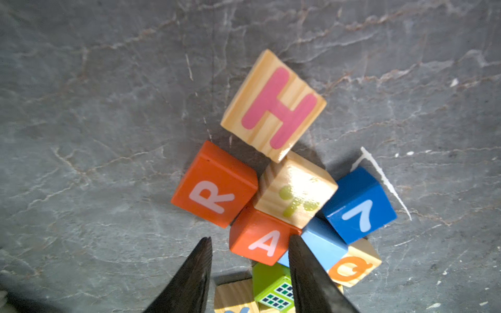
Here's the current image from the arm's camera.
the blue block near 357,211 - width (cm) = 3
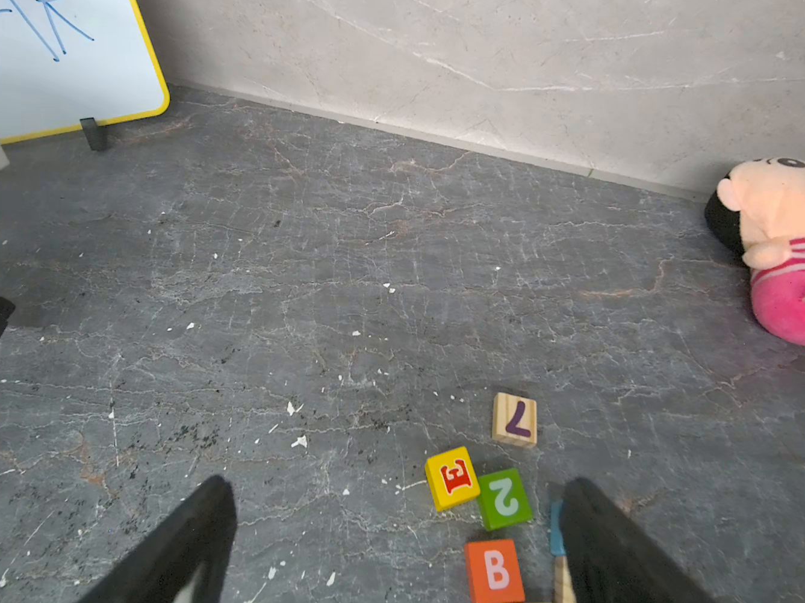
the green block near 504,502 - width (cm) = 3
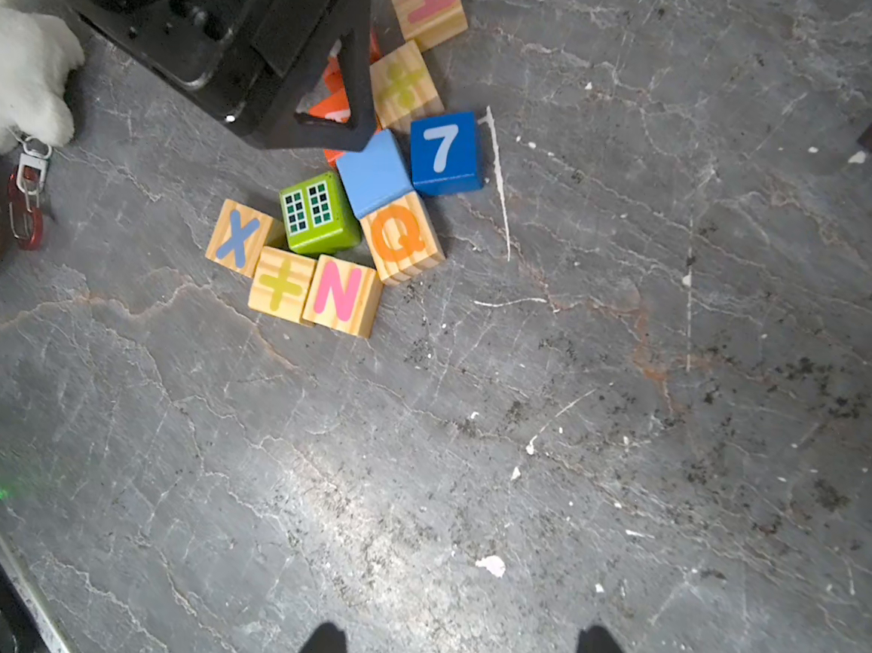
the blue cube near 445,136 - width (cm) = 3
